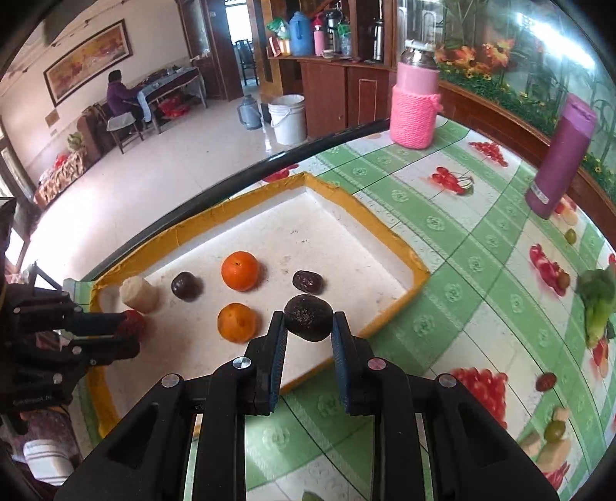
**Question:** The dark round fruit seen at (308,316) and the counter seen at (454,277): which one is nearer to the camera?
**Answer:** I'd say the dark round fruit.

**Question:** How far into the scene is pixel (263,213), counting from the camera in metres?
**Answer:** About 0.267 metres.

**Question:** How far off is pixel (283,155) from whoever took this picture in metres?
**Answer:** Looks like 0.324 metres.

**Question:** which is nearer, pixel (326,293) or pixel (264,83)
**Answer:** It's pixel (326,293).

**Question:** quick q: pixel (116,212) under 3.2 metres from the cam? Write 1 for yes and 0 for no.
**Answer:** 1

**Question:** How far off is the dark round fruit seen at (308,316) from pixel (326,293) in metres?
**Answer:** Straight line: 0.089 metres.

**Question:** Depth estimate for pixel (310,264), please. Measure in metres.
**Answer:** Estimated at 0.222 metres.

